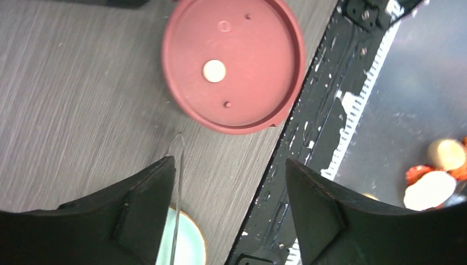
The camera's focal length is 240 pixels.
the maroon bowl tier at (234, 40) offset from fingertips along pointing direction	0.138 meters
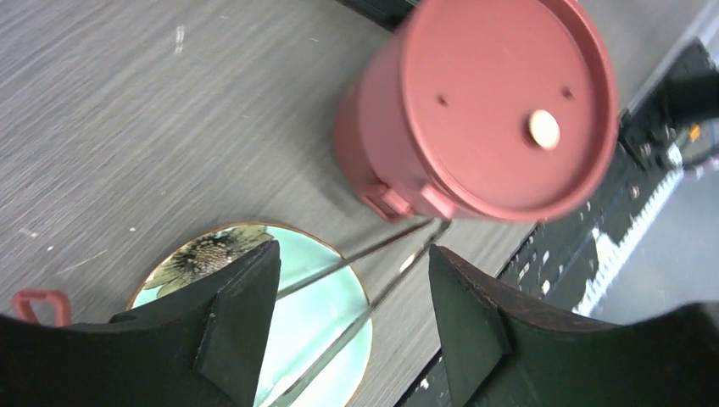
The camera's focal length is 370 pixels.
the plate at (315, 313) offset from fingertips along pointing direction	0.050 meters
